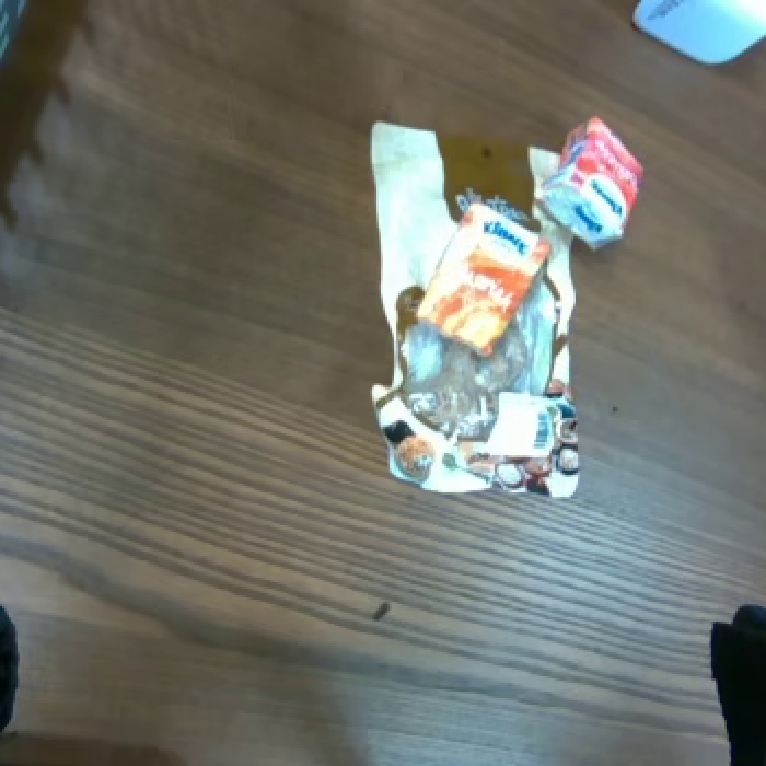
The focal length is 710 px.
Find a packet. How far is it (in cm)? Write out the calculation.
Location: (478, 412)
Endpoints: (476, 141), (476, 489)
Apparent size = 489 − 141 = 348 px
Real size ≈ 22.2 cm
Depth = focal length × real size / apparent size = 710 × 22.2 / 348 = 45.3 cm
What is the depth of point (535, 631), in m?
0.481
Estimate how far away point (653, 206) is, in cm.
50.9
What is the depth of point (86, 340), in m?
0.385
